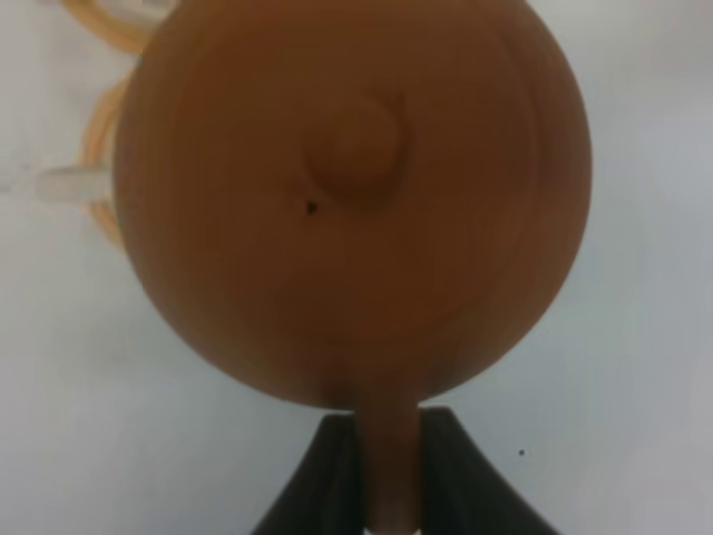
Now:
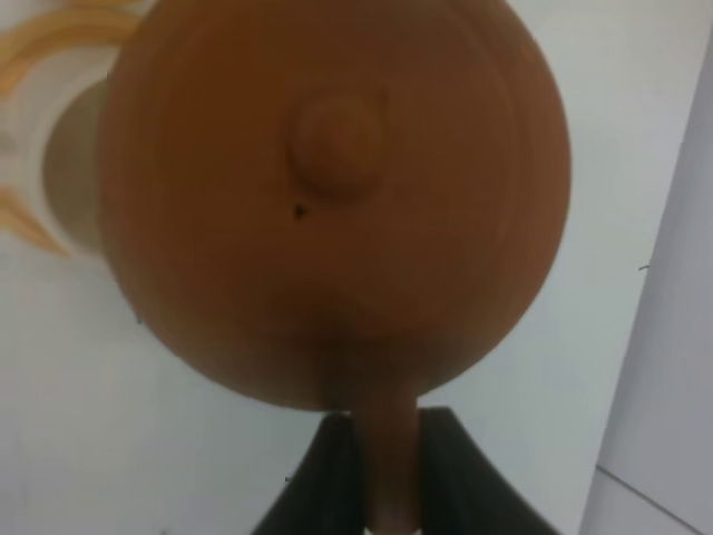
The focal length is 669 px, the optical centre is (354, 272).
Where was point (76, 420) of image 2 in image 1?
[188, 425]
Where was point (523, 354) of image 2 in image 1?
[662, 377]
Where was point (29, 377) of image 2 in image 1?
[145, 383]
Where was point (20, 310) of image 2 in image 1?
[134, 323]
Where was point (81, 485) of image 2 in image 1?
[198, 488]
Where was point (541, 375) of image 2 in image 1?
[692, 401]
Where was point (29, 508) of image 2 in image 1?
[153, 507]
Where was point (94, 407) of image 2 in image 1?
[203, 413]
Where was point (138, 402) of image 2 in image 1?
[243, 411]
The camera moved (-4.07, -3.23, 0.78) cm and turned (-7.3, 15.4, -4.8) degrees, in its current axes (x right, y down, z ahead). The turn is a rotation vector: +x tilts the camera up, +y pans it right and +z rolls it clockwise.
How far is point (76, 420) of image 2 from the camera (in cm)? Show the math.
Match in image 1: (188, 425)
Lens distortion: small
With the camera's turn undone = (188, 425) rotated by (7.3, -15.4, 4.8) degrees = (-26, 326)
Disparity in x = -26 - 76 = -102 px
Pixels from centre = -26 - 354 = -380 px
Depth = (focal length × move right - pixels from centre × move ahead) / disparity = (669 × (-4.07) - (-380) × 0.78) / (-102) = (-2722.83 - (-296.4)) / (-102) = -2426.43 / (-102) = 23.8 cm
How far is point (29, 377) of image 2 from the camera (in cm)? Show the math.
Match in image 1: (145, 383)
Lens distortion: small
With the camera's turn undone = (145, 383) rotated by (7.3, -15.4, 4.8) degrees = (-78, 277)
Disparity in x = -78 - 29 = -107 px
Pixels from centre = -78 - 354 = -432 px
Depth = (focal length × move right - pixels from centre × move ahead) / disparity = (669 × (-4.07) - (-432) × 0.78) / (-107) = (-2722.83 - (-336.96)) / (-107) = -2385.87 / (-107) = 22.3 cm
